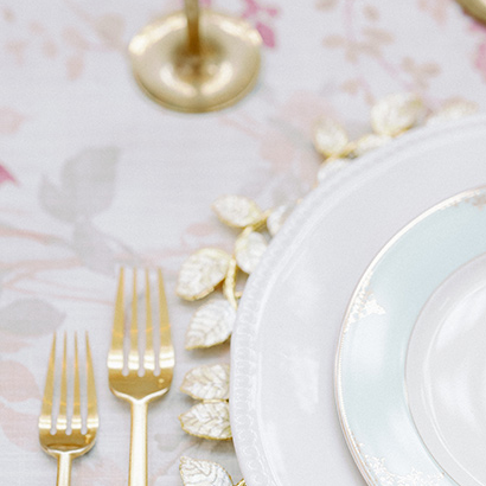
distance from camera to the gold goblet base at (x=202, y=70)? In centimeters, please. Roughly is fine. 54
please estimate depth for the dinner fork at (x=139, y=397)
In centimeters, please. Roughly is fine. 48
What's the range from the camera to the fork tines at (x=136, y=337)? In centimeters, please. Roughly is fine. 49
